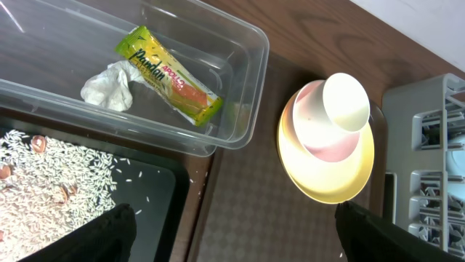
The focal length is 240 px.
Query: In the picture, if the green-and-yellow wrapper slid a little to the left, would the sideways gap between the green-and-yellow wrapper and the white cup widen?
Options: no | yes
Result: yes
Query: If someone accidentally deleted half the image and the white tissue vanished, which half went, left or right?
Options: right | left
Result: left
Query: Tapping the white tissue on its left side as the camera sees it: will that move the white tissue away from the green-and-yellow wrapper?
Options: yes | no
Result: no
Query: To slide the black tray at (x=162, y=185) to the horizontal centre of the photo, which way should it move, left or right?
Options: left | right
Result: right
